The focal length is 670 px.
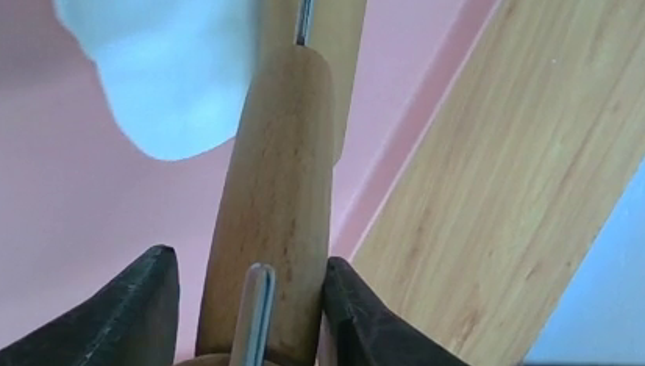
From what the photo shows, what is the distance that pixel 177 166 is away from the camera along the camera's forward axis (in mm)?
231

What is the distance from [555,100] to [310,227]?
29.3 centimetres

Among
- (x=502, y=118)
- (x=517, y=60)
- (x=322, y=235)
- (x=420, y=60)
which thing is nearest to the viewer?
(x=322, y=235)

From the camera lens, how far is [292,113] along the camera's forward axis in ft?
0.51

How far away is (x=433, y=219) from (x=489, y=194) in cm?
4.8

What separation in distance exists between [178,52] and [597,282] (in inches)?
20.48

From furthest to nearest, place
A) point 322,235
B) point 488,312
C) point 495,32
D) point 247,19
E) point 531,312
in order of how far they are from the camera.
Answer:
point 531,312 > point 488,312 > point 495,32 > point 247,19 > point 322,235

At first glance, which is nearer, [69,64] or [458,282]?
[69,64]

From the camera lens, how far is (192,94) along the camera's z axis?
21.5 centimetres

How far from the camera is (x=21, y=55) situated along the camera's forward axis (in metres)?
0.17

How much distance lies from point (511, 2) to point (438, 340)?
272 mm

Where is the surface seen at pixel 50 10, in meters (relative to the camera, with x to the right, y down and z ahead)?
(-0.071, -0.045, 0.170)

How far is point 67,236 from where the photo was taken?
217mm

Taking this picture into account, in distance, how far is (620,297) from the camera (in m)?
0.60

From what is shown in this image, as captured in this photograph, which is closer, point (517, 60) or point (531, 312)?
point (517, 60)

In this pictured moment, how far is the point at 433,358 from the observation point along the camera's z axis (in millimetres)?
90

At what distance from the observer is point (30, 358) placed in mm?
83

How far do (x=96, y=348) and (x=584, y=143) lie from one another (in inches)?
16.51

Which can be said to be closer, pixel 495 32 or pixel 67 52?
pixel 67 52

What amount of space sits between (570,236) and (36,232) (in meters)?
0.44

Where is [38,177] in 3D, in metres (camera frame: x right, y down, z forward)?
(-0.086, -0.002, 0.196)

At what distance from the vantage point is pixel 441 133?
1.093 ft

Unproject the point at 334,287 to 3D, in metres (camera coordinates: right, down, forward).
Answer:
(0.002, 0.019, 0.124)
